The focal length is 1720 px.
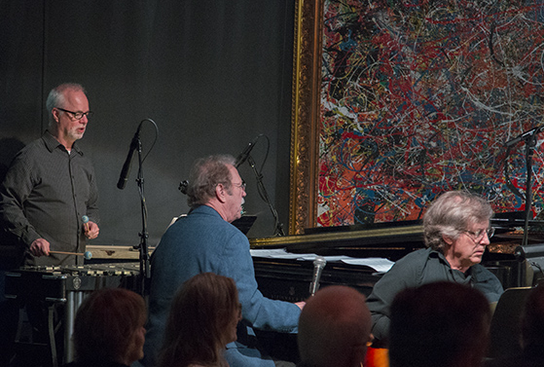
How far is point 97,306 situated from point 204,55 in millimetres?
7178

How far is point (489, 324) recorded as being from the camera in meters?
3.43

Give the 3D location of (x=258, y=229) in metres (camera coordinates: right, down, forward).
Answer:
(-0.10, 0.32, 12.07)

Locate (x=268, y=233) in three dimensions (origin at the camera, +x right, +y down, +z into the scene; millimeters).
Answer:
(-27, 348, 12074)

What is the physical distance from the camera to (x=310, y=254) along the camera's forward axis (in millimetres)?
9151

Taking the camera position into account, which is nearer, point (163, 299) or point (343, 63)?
point (163, 299)

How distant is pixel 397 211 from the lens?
39.1ft

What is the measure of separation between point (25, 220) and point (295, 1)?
2667 mm

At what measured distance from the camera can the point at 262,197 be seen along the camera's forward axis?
1201 centimetres

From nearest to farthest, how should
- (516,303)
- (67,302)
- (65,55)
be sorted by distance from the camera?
(516,303)
(67,302)
(65,55)

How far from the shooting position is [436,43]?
11.9 metres

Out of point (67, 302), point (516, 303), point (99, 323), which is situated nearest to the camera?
point (99, 323)

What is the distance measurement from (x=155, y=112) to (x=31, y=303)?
2558 mm

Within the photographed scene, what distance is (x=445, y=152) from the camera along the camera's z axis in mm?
11935

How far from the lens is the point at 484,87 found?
12.0 m

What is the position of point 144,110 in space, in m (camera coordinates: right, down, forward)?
(-0.87, -0.50, 11.85)

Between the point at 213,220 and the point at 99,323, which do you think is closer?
the point at 99,323

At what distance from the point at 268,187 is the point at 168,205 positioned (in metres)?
0.72

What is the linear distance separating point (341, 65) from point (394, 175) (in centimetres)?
85

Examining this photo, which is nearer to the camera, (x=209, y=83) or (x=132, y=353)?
(x=132, y=353)

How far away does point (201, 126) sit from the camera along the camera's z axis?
1191 cm

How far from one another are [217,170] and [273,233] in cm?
472

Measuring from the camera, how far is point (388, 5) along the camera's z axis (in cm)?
1186
